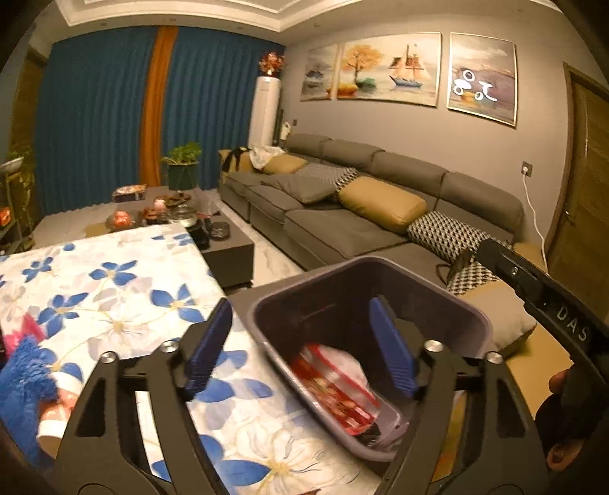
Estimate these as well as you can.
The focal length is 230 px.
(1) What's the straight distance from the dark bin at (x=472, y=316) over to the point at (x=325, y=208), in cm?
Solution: My estimate is 154.5 centimeters.
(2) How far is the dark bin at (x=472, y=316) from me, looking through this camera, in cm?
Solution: 22.8 centimeters.
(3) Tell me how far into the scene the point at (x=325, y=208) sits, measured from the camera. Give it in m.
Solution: 1.731 meters or so.
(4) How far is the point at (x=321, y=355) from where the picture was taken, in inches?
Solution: Close to 12.0 inches.
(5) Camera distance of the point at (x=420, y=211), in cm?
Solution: I'd estimate 139.0 centimeters.
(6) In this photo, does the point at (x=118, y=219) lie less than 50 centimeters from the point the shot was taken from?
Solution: No.
